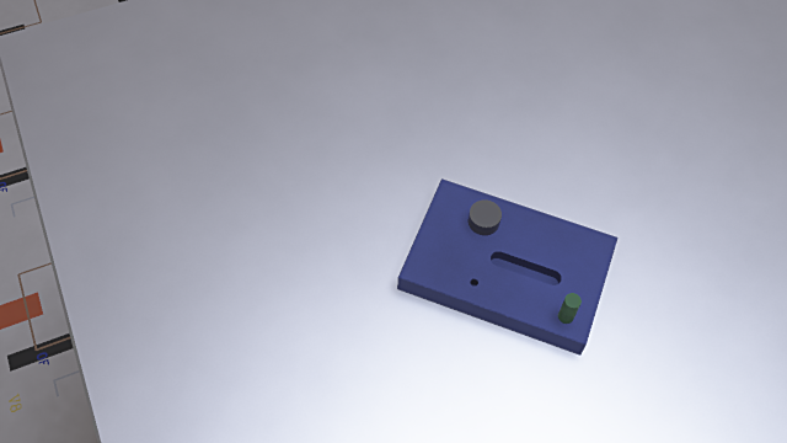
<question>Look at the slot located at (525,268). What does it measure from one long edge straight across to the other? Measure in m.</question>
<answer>0.010</answer>
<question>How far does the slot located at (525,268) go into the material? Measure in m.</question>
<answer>0.008</answer>
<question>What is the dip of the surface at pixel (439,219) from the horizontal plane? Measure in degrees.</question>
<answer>0</answer>
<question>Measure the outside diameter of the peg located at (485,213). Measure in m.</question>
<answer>0.018</answer>
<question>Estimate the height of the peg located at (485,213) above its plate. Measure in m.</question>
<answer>0.009</answer>
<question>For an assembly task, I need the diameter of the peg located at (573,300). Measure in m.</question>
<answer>0.009</answer>
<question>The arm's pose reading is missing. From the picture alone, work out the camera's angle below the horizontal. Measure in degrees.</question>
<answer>59</answer>
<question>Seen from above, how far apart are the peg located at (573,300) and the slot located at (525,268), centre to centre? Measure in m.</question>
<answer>0.035</answer>
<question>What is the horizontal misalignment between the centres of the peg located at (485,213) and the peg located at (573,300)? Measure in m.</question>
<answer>0.072</answer>
